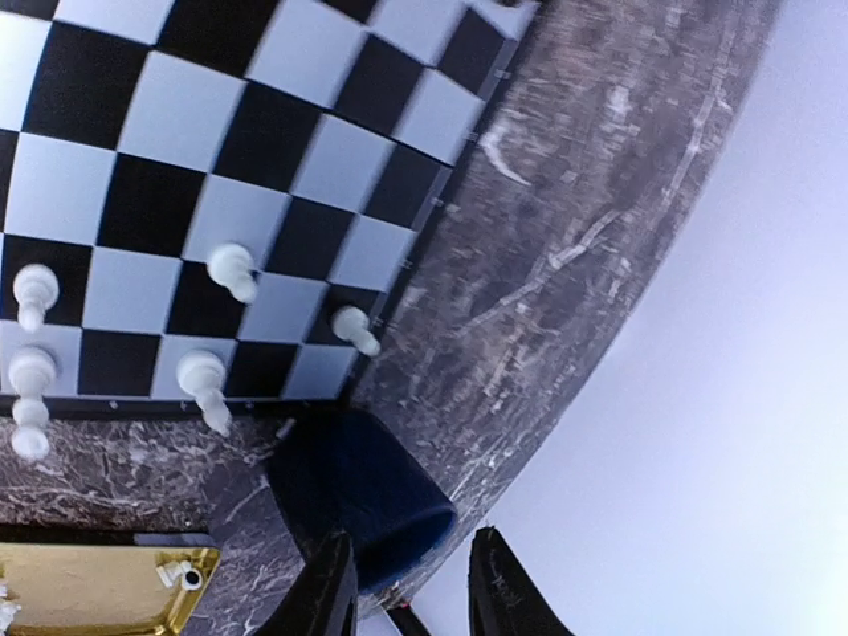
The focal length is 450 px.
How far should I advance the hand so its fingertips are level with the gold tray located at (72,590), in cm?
I'd say 4.5 centimeters.
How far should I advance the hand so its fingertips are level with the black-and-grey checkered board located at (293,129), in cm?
I'd say 9.2 centimeters.
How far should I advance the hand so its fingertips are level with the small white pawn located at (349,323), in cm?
I'd say 11.6 centimeters.
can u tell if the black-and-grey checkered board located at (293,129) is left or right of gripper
Left, I think.
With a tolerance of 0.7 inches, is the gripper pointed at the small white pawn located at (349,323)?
no
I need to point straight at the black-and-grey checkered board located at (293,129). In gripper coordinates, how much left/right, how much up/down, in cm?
It's 4.0 centimeters to the left and 8.4 centimeters up in the gripper's frame.
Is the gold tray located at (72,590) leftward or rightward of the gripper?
Left, as far as I can tell.
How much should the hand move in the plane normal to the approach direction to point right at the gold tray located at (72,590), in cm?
In the tool frame, pointing the fingers straight at the gold tray located at (72,590) calls for a shift of 22.7 centimeters to the left and 16.5 centimeters down.
